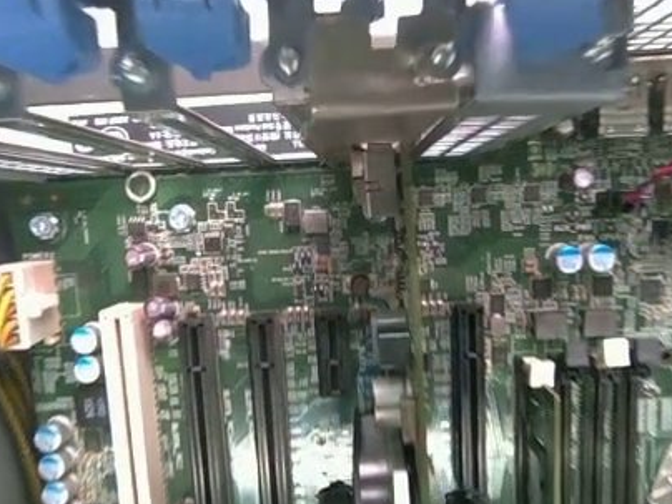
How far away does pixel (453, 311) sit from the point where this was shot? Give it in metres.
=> 0.194
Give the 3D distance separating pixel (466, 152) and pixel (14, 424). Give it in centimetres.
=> 15.6
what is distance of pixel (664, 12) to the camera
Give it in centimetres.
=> 12.2
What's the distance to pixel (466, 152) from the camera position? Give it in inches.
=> 6.9
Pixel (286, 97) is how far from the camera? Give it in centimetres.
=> 9.1
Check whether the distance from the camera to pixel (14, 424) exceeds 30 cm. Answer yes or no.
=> No.
